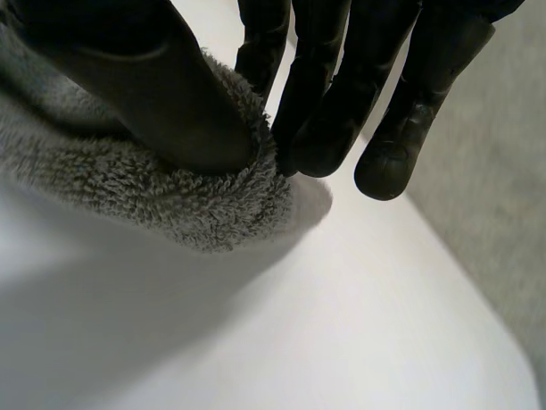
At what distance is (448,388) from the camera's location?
1.157 feet

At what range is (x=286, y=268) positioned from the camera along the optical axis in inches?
11.03

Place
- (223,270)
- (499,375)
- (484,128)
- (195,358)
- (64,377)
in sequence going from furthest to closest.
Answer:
(484,128), (499,375), (223,270), (195,358), (64,377)

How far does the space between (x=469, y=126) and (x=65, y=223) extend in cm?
60.7

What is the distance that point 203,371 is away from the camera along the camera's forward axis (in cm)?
18.5

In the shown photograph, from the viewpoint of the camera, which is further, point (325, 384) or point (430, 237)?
point (430, 237)

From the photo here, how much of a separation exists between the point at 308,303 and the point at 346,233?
13.7cm

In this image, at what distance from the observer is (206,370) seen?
18.6cm

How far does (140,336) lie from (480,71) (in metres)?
0.617

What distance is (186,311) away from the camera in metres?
0.197

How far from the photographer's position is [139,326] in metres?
0.174

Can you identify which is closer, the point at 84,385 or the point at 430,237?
the point at 84,385

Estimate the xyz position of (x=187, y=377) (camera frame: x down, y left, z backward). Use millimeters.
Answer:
(87, 43, -177)

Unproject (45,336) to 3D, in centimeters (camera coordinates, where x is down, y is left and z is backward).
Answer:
(5.5, 9.4, -14.5)

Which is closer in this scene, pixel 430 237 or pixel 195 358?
pixel 195 358

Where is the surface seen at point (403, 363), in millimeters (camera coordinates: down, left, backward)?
(144, -119, -321)

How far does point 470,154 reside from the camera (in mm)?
586

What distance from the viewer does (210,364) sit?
0.189m

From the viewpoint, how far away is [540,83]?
1.708ft

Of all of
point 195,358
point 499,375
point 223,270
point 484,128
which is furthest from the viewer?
point 484,128

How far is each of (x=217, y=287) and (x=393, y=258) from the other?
0.293 metres

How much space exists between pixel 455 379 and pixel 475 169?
35.6cm

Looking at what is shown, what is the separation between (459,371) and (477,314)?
0.190 m
